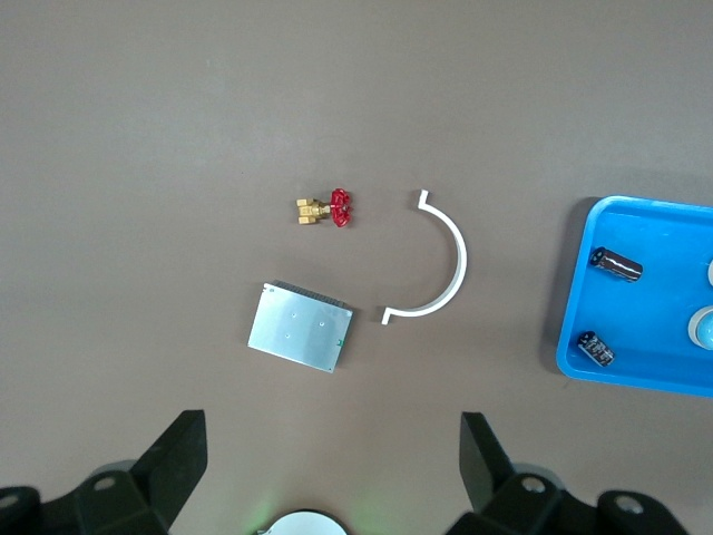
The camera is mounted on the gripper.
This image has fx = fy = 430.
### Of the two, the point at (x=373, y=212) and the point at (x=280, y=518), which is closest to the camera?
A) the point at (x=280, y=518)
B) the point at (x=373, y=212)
B) the point at (x=373, y=212)

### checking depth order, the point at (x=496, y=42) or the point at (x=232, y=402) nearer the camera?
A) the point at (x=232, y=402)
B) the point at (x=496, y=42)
B) the point at (x=496, y=42)

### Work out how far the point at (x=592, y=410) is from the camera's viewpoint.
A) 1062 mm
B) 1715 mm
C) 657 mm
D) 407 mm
C) 657 mm

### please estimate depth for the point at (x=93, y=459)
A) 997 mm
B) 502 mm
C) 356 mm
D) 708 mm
D) 708 mm

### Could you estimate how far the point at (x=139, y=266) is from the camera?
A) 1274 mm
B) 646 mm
B) 646 mm

